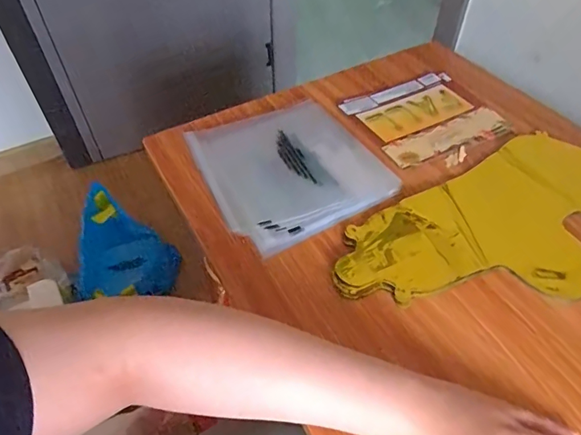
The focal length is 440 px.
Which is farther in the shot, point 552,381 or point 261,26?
point 261,26

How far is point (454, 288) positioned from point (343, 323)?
0.12 metres

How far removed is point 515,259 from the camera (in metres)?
0.48

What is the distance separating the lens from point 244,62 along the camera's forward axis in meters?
1.77

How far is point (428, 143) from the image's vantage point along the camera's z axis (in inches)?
23.48

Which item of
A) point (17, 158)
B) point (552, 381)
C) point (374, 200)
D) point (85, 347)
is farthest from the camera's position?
point (17, 158)

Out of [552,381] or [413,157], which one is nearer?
[552,381]

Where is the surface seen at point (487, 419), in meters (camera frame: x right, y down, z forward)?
(0.154, 0.158, 0.343)

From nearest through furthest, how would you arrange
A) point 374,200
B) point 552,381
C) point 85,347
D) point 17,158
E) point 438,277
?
point 85,347
point 552,381
point 438,277
point 374,200
point 17,158

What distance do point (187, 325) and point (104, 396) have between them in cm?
6.9

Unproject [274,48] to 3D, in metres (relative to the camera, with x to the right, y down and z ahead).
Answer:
(-0.064, -0.690, 1.784)

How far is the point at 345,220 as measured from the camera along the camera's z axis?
0.51 metres

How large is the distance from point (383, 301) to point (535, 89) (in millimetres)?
992

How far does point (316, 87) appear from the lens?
0.67 m

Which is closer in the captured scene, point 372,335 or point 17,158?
point 372,335

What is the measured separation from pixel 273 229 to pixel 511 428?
0.948 ft

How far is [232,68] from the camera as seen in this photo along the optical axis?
5.788ft

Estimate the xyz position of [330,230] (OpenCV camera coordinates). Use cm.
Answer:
(4.6, 1.5, 50.3)

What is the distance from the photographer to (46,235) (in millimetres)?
1657

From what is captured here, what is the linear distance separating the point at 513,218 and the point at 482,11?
2.414 ft

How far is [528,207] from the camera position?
51.8 centimetres

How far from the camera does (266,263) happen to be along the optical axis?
1.547 feet

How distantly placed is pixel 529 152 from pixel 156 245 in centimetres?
115.8
